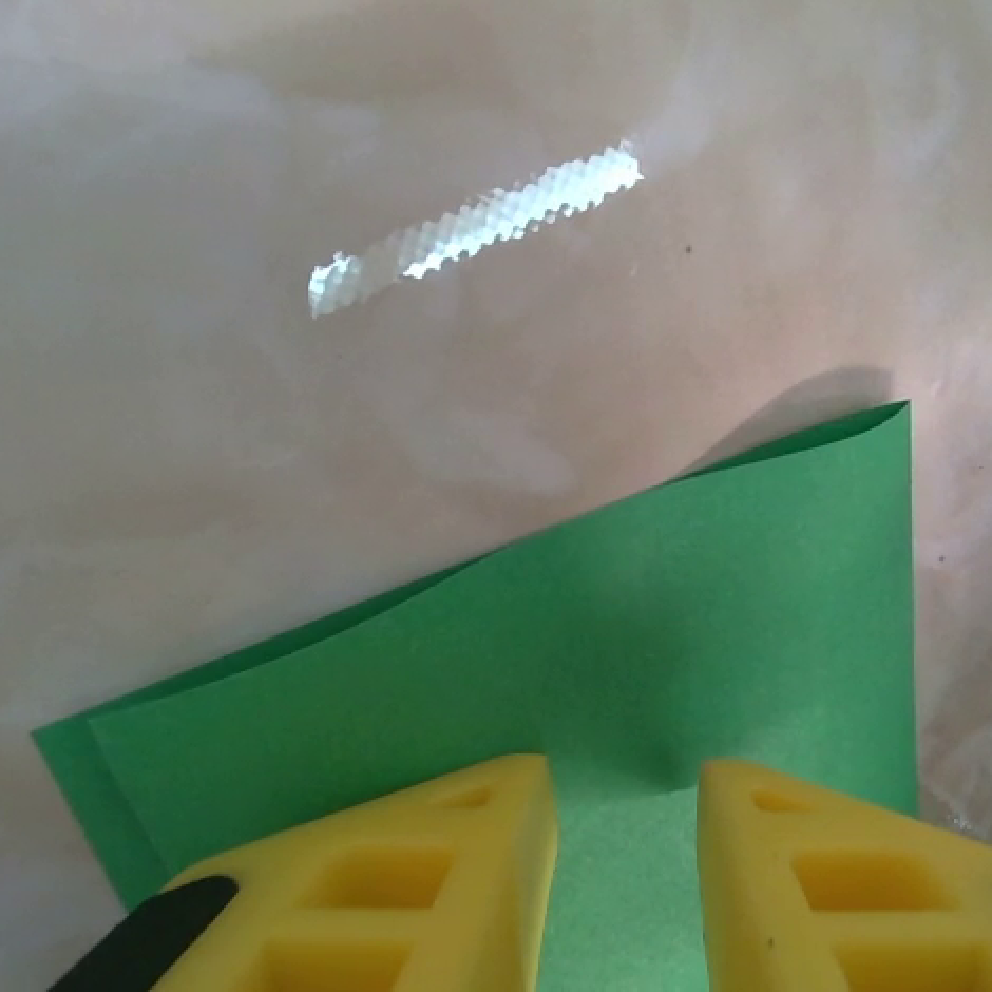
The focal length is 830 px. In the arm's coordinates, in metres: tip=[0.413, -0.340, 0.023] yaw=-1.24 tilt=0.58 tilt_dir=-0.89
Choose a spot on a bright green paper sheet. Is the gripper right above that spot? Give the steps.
Bright green paper sheet: pixel (725, 613)
Where the gripper would land: (601, 775)
Gap right in the picture ≈ 0.016 m
Gap up in the picture ≈ 0.017 m
Picture right, in the arm's axes = (cos(yaw), sin(yaw)) = (cos(-1.24), sin(-1.24)) = (0.325, -0.946)
Picture up, in the arm's axes = (-sin(yaw), cos(yaw)) = (0.946, 0.325)
Move = gap right × picture right + gap up × picture up = 0.016 × (0.325, -0.946) + 0.017 × (0.946, 0.325) = (0.021, -0.010) m
New position = tip + move = (0.413, -0.340) + (0.021, -0.010) = (0.434, -0.350) m
Length of the move = √(0.021² + (-0.010)²) = 0.023 m
Lined up (within 0.02 m)? 0.023 ≥ 0.02, so no
